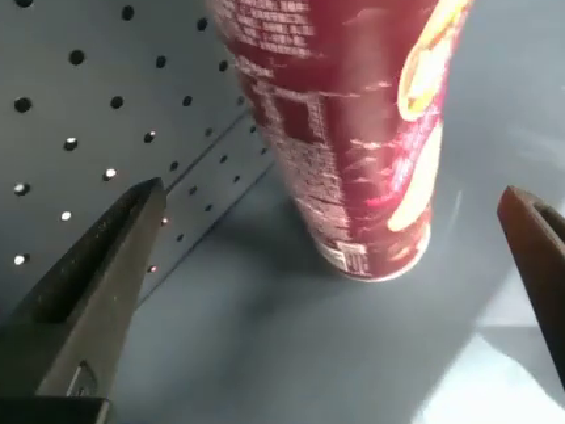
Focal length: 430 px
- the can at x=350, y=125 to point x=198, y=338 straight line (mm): 182
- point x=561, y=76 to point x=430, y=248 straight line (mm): 152
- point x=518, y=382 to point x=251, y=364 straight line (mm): 139
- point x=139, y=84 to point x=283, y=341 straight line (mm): 151
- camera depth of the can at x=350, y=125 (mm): 109
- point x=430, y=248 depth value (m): 0.244
